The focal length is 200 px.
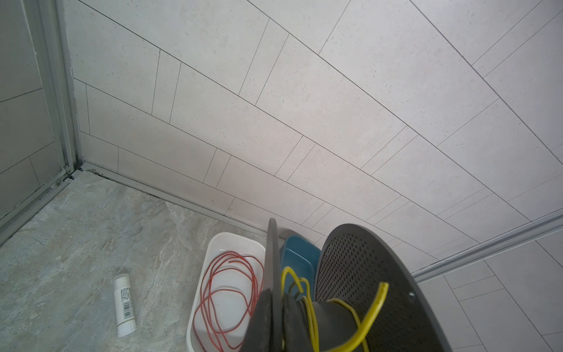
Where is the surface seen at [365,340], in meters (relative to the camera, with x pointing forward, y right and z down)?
(0.114, 0.055, 0.083)

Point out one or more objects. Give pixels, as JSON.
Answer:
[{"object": "yellow cable", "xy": [308, 304]}]

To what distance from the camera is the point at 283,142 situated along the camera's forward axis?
0.457m

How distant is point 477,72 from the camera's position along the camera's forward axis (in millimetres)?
347

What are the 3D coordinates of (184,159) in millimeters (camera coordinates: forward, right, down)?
(499, -221, -66)

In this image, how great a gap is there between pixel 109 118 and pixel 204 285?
0.409 metres

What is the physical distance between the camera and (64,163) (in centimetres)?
47.9

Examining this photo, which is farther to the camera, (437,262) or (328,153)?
(437,262)

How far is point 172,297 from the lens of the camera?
0.412 metres

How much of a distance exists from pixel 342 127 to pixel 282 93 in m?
0.147

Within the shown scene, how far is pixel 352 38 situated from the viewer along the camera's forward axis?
32.6 cm

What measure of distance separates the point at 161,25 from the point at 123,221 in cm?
38.3

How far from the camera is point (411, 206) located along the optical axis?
571mm

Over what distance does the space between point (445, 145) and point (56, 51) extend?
0.778 m

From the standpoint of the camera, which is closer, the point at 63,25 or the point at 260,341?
the point at 260,341

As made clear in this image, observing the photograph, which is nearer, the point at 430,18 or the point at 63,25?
the point at 430,18

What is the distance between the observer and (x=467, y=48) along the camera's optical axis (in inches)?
12.80

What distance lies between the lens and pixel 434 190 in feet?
1.729
